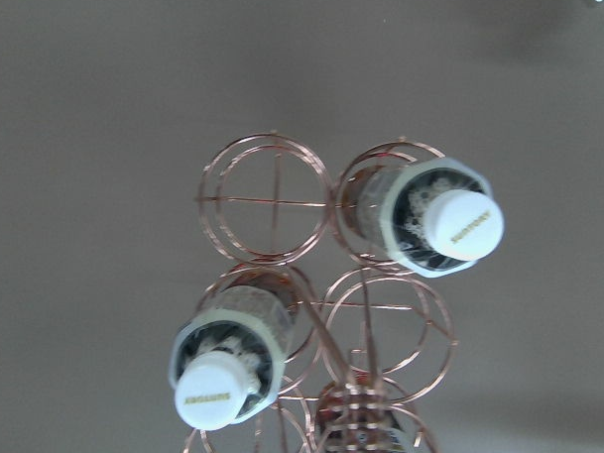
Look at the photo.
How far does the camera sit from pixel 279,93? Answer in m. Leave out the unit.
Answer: 0.522
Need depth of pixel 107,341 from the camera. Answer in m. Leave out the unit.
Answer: 0.540
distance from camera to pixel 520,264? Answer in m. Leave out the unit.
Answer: 0.515
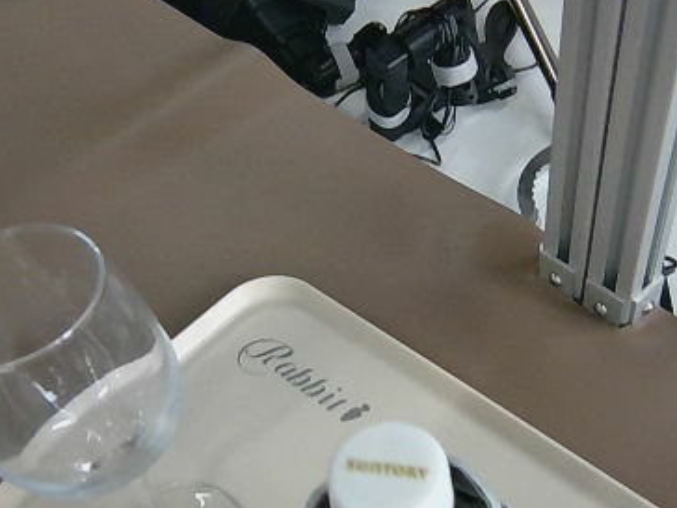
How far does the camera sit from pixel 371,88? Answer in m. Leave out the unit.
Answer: 0.722
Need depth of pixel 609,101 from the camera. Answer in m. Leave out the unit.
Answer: 0.384
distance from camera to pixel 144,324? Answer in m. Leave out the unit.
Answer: 0.282
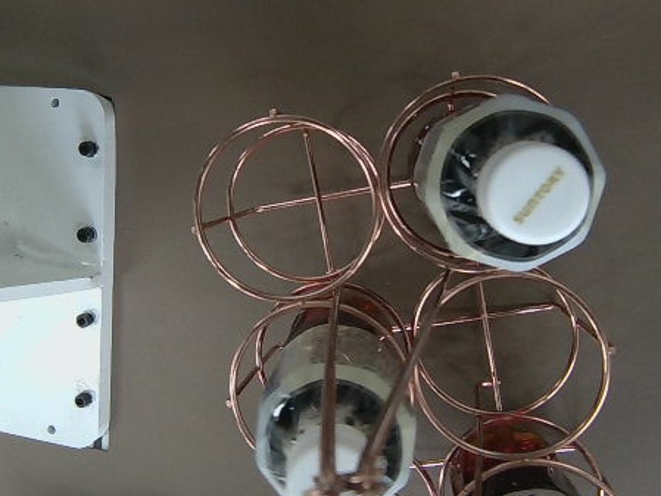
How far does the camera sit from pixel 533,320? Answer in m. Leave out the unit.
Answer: 0.420
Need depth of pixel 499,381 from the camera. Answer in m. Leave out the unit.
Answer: 0.431
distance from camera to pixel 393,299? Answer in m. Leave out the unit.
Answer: 0.440
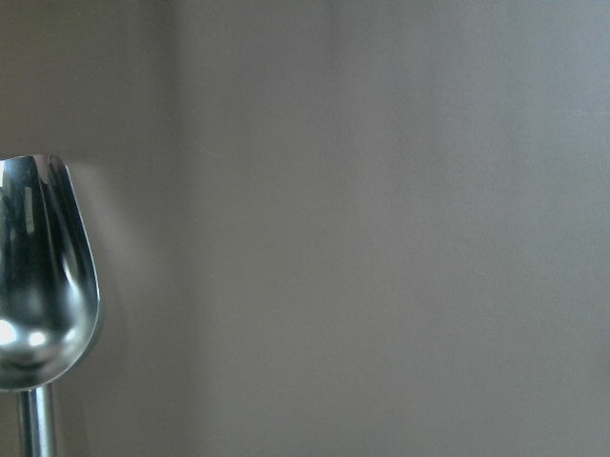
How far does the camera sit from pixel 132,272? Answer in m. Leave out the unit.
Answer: 0.304
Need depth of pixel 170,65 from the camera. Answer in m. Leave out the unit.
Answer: 0.295
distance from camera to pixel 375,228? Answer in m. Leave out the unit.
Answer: 0.309
